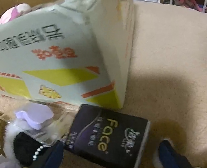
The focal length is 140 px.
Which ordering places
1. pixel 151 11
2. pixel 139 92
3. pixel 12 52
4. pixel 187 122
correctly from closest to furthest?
pixel 12 52
pixel 187 122
pixel 139 92
pixel 151 11

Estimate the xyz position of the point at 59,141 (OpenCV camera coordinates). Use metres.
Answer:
(-0.034, 0.043, 0.097)

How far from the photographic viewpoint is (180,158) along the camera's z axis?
7.3 cm

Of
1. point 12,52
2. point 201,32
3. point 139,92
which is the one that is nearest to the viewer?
point 12,52

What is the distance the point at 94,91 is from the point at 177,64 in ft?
0.333

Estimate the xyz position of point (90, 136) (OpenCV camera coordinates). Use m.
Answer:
(-0.011, 0.041, 0.105)

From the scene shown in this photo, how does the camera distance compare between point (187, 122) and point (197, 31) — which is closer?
point (187, 122)

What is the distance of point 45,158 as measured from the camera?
7.7 cm

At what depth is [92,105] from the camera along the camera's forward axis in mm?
128

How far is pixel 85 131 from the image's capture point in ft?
0.357

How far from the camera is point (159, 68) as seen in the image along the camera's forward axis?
0.474 feet

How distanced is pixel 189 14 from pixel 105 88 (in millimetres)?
207

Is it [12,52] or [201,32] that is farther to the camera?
[201,32]

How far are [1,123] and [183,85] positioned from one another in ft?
0.777

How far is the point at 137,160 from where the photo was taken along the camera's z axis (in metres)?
0.090

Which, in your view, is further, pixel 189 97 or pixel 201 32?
pixel 201 32

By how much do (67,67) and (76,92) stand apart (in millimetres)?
33

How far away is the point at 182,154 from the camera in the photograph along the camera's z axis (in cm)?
9.9

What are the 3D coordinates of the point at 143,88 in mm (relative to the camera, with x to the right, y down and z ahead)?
(40, 4, 138)

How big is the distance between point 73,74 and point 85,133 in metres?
0.051

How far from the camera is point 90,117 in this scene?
115 mm

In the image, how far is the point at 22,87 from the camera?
0.396 feet

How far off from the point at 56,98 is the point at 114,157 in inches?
2.97
